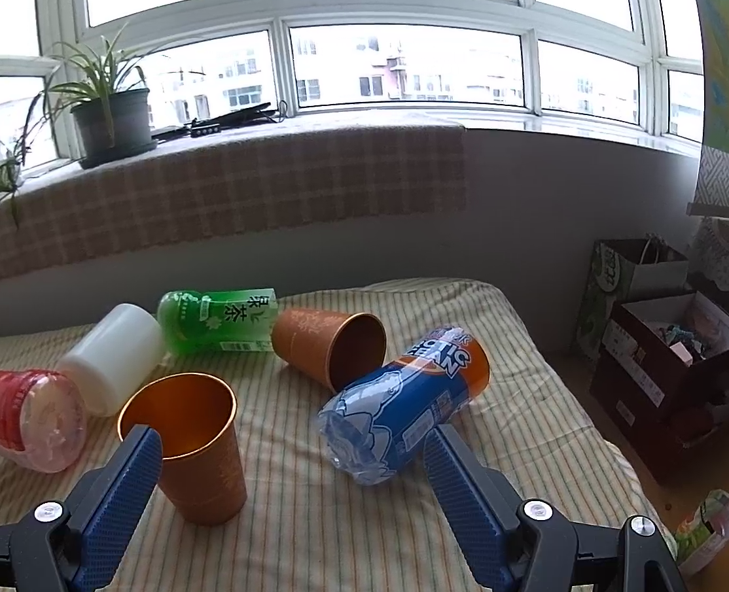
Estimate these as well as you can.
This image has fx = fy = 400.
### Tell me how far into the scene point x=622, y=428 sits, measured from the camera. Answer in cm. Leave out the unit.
55.1

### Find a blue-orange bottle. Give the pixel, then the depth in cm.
x=405, y=404, 23.9 centimeters

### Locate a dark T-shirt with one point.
dark T-shirt not found

